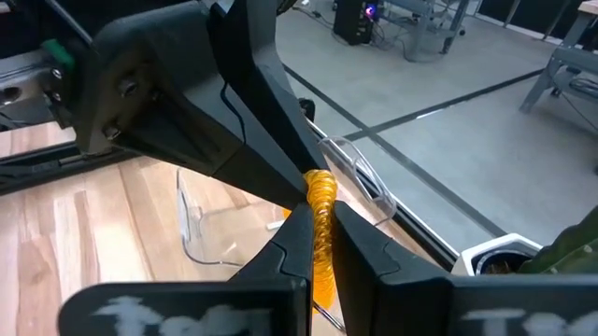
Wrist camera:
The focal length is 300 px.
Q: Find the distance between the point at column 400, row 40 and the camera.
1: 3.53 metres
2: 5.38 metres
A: 1
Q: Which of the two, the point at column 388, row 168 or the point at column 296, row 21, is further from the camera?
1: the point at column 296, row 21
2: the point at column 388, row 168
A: 1
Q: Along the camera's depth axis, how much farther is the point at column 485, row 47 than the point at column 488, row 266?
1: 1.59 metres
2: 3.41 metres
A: 2
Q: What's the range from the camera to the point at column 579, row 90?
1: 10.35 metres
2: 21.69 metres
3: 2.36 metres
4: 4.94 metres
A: 3
